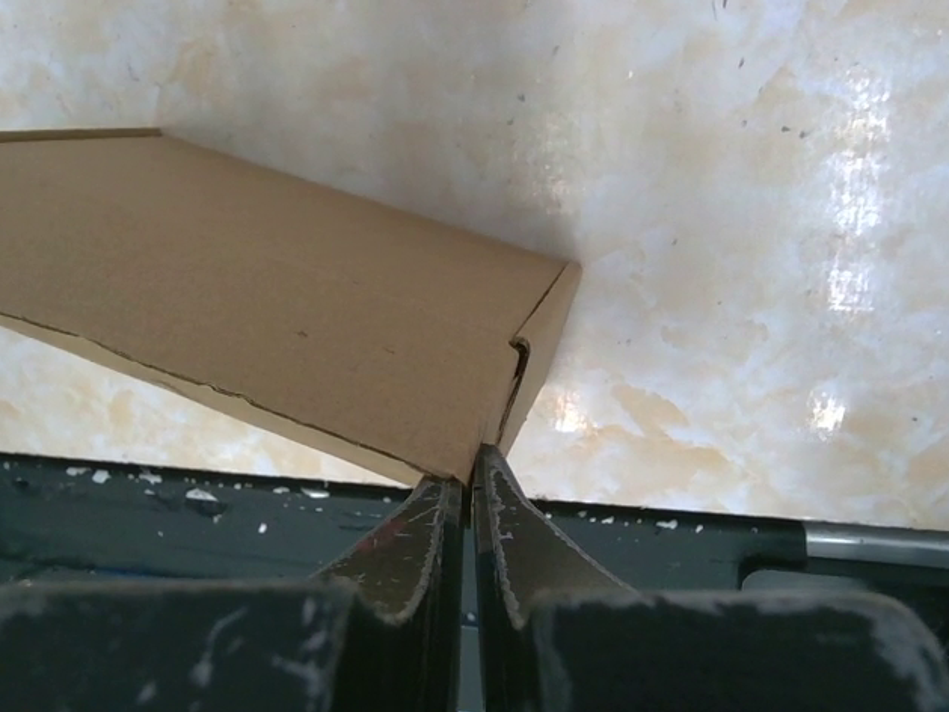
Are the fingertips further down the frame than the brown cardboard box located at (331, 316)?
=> yes
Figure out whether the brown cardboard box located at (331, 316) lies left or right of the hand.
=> left
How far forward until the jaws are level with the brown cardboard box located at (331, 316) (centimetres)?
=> 2.8 centimetres
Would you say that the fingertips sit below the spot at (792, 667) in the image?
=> no
